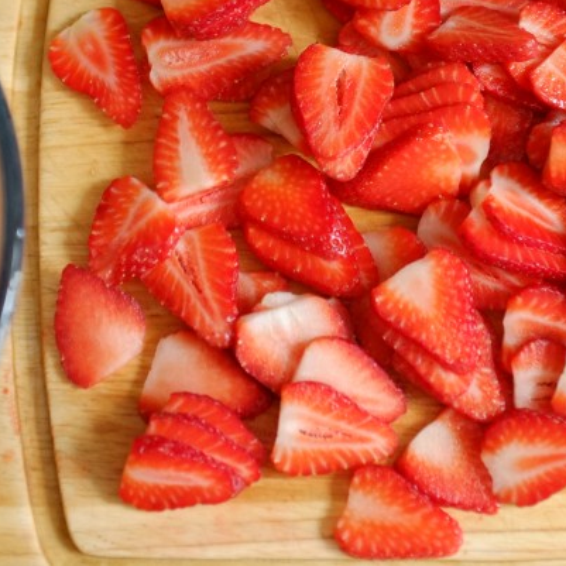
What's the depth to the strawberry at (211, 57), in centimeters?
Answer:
Looks like 57.4 centimeters.
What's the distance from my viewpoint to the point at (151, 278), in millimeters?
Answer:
About 553 millimeters.
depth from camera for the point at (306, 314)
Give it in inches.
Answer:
21.5 inches, roughly.
